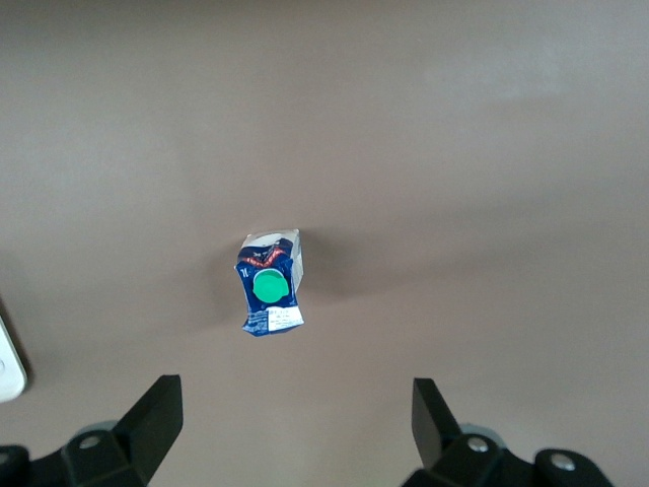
range the surface at (464, 19) to the surface at (258, 219) ... 0.399 m
depth reading for the surface at (601, 171) ... 0.589 m
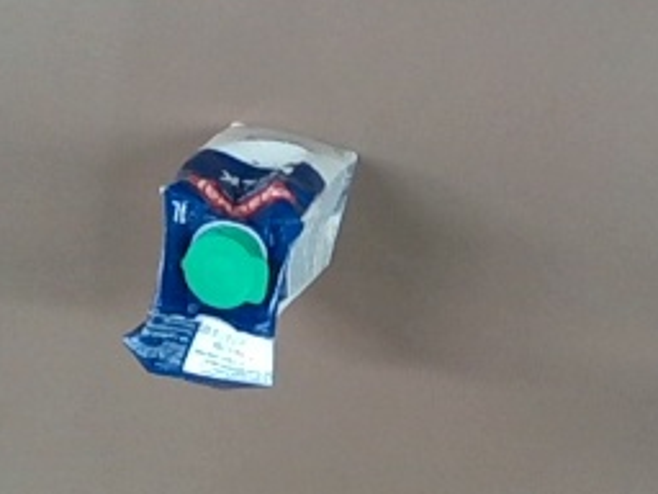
range the surface at (625, 379) to the surface at (289, 361) ... 0.199 m
depth reading for the surface at (96, 330) ... 0.614 m
